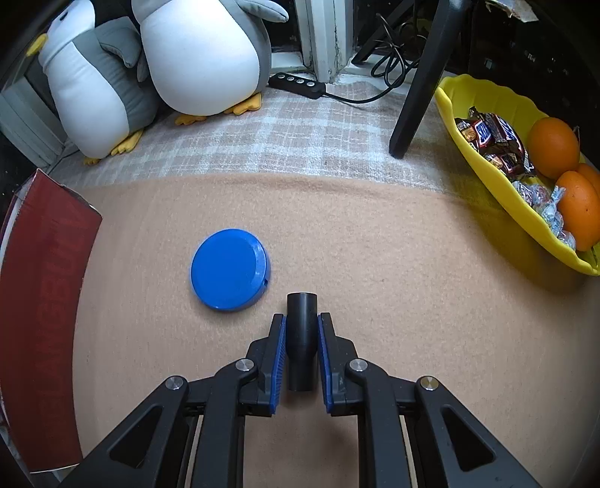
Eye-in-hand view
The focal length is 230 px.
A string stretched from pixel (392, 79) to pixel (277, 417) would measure 12.8 in.
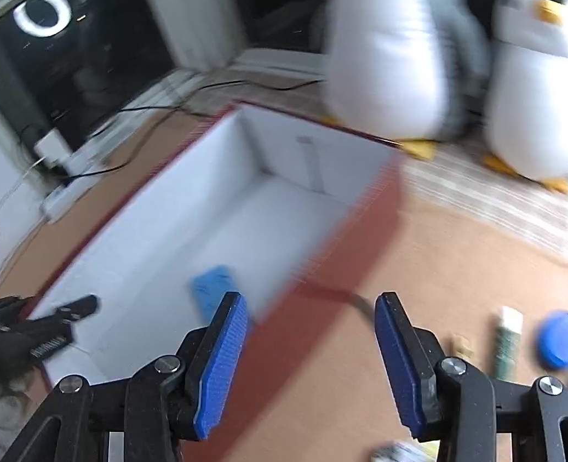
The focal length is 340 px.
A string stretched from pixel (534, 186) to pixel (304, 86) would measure 14.9 in.
